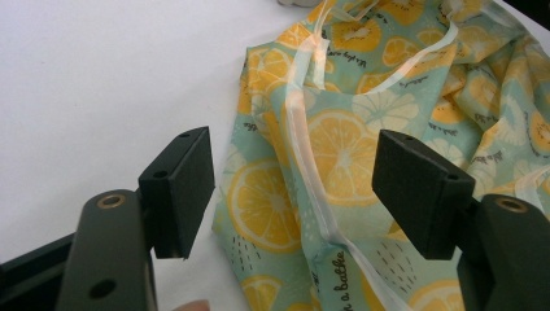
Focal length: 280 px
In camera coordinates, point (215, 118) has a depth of 7.3 inches.
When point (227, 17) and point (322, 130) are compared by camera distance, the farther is point (227, 17).
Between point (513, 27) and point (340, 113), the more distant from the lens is point (513, 27).
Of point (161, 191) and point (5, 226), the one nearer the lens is point (161, 191).
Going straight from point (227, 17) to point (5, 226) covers 8.1 inches.
